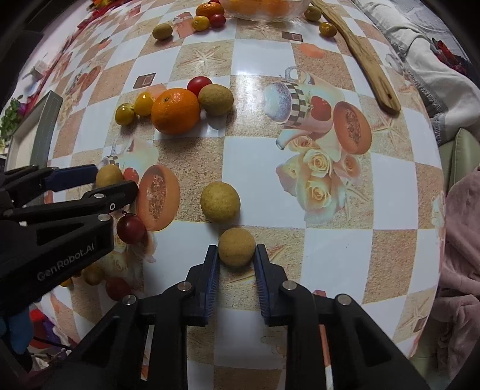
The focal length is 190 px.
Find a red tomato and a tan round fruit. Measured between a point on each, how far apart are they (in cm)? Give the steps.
Red tomato: at (197, 83), depth ≈ 12.4 cm
Tan round fruit: at (235, 243), depth ≈ 11.2 cm
Gap in the image plane ≈ 12.6 cm
Depth gap = 12.4 - 11.2 = 1.2 cm
Distance = √(gap in the image plane² + depth gap²) = √(12.6² + 1.2²) = 12.7 cm
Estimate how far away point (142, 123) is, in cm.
14.4
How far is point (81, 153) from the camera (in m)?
0.150
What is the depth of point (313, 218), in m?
0.127
